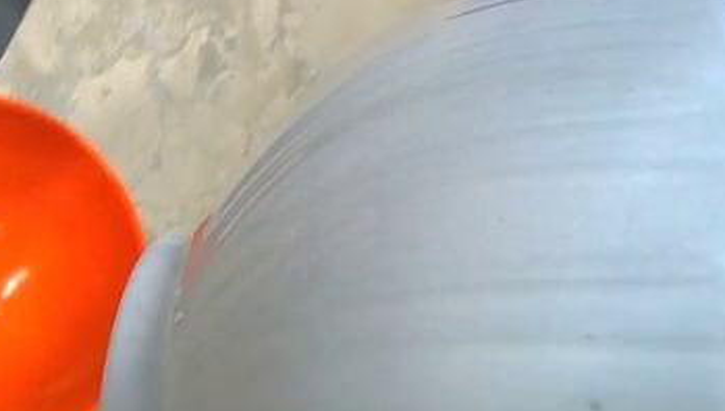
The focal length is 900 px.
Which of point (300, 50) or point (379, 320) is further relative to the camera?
point (300, 50)

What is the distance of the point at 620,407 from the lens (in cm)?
6.5

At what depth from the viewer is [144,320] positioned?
96 mm

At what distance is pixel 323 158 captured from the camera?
0.290ft

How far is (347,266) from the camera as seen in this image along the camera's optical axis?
7.9 cm

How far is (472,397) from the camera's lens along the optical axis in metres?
0.069

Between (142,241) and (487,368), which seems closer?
(487,368)

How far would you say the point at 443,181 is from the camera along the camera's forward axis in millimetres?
78

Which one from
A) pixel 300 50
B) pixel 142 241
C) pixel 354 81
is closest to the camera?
pixel 354 81

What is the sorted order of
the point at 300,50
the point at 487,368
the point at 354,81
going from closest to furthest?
the point at 487,368 → the point at 354,81 → the point at 300,50

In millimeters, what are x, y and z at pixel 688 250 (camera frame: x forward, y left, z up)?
(68, -26, -4)

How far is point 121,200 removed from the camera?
32.9cm

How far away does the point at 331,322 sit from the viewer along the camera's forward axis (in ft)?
0.256

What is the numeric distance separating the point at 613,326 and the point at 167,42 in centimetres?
38.7

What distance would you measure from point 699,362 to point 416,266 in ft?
0.080

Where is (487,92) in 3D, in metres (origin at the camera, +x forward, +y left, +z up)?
(0.082, -0.012, 0.010)

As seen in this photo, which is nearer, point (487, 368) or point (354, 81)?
point (487, 368)

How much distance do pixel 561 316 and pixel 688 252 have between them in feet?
0.037

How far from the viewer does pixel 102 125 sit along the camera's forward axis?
39.5 centimetres

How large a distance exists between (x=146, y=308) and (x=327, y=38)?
0.437m

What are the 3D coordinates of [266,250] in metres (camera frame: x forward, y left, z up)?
(0.088, 0.009, -0.004)

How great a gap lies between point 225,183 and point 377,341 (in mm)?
377

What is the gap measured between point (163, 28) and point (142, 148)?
6.0cm
